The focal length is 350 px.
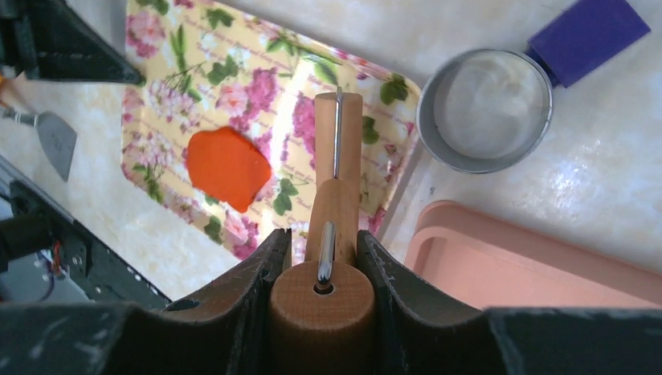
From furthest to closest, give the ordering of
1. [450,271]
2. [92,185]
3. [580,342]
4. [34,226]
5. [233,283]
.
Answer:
1. [34,226]
2. [92,185]
3. [450,271]
4. [233,283]
5. [580,342]

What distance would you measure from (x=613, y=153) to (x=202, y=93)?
1.036 ft

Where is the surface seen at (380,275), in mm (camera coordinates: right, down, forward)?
(13, 23, 91)

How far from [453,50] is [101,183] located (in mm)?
449

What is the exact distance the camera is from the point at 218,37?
0.300m

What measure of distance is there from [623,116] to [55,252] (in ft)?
2.303

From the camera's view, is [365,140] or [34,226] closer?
[365,140]

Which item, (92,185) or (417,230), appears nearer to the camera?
(417,230)

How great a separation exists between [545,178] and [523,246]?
0.045 metres

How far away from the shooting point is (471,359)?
3.1 cm

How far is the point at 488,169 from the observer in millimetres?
213

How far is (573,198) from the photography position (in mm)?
211

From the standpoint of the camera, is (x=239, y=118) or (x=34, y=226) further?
(x=34, y=226)

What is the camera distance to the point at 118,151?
415 millimetres

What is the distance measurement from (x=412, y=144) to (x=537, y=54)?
0.093m

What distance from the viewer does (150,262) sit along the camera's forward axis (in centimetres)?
44.6

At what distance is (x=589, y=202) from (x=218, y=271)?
1.130 ft

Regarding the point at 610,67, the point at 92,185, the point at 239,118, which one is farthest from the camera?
the point at 92,185

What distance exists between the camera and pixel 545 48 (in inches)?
6.78

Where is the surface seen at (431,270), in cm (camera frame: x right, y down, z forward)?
(7.6, 6.3, 26.4)

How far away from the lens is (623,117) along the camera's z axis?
190 millimetres

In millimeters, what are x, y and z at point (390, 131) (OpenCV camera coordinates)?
(44, -41, 253)

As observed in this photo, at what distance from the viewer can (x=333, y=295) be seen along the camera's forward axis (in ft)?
0.270
